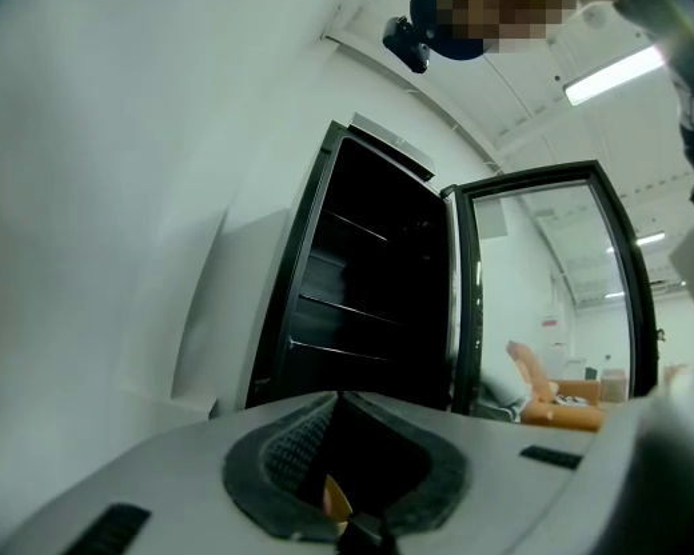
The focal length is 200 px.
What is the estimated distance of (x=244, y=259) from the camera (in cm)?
55.7

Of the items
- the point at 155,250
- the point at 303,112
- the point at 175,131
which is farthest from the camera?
the point at 303,112

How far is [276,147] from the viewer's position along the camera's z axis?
0.698 metres

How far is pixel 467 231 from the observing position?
0.418m

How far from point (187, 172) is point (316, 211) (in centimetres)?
49.5

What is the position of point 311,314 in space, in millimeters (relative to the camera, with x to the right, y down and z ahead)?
(-96, 100, 536)

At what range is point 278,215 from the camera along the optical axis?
25.20 inches

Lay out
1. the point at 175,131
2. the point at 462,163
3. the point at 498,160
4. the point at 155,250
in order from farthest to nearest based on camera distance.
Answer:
the point at 498,160
the point at 462,163
the point at 175,131
the point at 155,250

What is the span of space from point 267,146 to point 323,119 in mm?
380

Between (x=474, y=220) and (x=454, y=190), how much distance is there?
102mm

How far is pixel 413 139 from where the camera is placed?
1.223 metres

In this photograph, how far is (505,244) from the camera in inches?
14.95

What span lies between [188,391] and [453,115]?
8.716 feet

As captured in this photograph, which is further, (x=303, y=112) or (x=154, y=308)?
(x=303, y=112)

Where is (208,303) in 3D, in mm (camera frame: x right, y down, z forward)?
(-379, 68, 480)

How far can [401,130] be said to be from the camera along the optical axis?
1185 mm

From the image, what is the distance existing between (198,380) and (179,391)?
5.8 centimetres

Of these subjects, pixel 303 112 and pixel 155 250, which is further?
pixel 303 112

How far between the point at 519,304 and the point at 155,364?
2.640ft

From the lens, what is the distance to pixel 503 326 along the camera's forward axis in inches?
13.36

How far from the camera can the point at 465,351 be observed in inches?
13.56

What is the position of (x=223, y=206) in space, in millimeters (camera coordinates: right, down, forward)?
(-345, -206, 496)

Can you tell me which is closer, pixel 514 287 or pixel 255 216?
pixel 514 287
